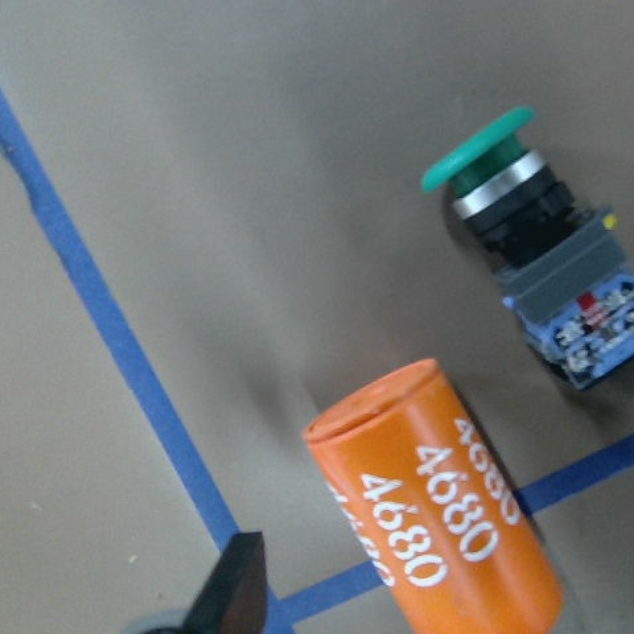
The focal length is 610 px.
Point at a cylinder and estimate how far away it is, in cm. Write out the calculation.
Position in the image: (422, 492)
Edge pixels: (370, 557), (506, 481)
Size in the image = sqrt((506 - 370)^2 + (557 - 481)^2) = 156 px
True size: about 4.5 cm
Distance = focal length * true size / size in the image = 610 * 4.5 / 156 = 17.6 cm
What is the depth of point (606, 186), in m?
0.198
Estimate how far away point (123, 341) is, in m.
0.203
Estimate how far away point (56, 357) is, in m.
0.204
